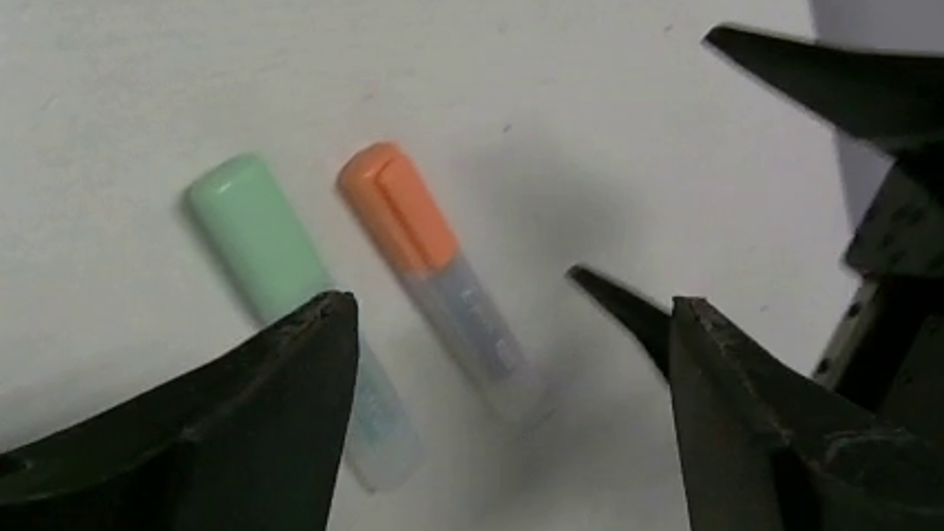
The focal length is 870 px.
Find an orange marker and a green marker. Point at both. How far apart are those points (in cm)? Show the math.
Orange marker: at (383, 184), depth ≈ 28.0 cm
Green marker: at (259, 240), depth ≈ 24.4 cm
Difference across the image ≈ 3.3 cm
Depth difference = 28.0 - 24.4 = 3.6 cm
Straight-line distance = √(difference across the image² + depth difference²) = √(3.3² + 3.6²) = 4.9 cm
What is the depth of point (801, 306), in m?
0.55
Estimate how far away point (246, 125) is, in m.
0.26
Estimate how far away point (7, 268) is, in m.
0.21
